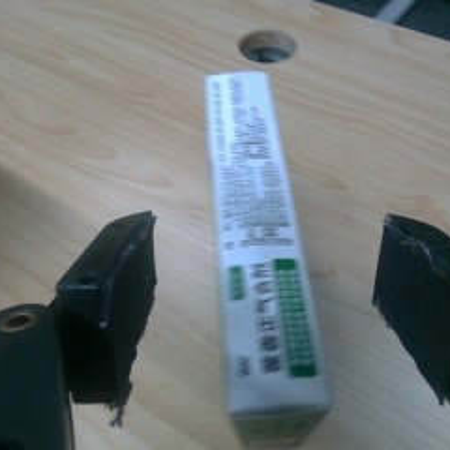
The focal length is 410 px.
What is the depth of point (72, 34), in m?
0.371
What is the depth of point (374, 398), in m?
0.192
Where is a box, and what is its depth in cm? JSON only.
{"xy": [278, 383], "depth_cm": 10.9}
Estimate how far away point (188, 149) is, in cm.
28.6
